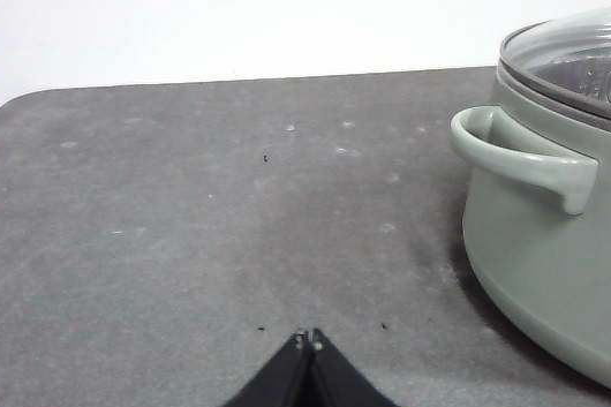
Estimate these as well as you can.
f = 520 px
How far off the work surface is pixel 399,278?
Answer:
about 0 centimeters
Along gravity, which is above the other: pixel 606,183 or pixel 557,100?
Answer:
pixel 557,100
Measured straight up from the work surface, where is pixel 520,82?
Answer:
about 14 centimeters
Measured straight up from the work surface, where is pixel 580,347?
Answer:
about 3 centimeters
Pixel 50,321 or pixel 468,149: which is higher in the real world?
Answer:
pixel 468,149
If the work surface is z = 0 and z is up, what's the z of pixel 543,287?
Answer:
about 5 centimeters
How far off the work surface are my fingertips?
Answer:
about 12 centimeters
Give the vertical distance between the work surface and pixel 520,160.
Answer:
about 12 centimeters
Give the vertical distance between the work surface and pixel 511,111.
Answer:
about 12 centimeters
